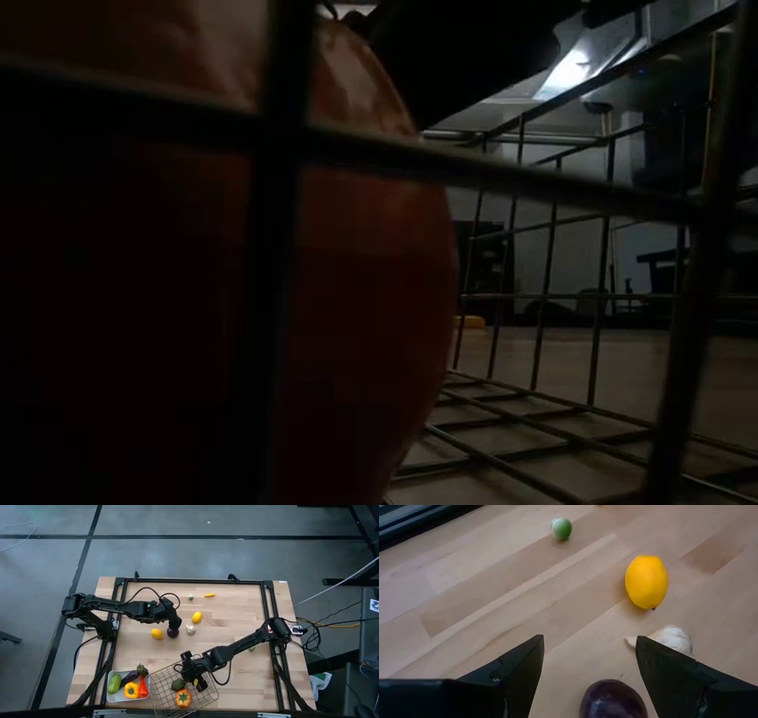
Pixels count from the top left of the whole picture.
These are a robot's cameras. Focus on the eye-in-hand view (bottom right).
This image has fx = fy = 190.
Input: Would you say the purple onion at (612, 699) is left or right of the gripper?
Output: Right.
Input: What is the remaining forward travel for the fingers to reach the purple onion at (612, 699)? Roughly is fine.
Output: 5 cm.
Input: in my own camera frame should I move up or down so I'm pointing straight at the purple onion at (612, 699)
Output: Down.
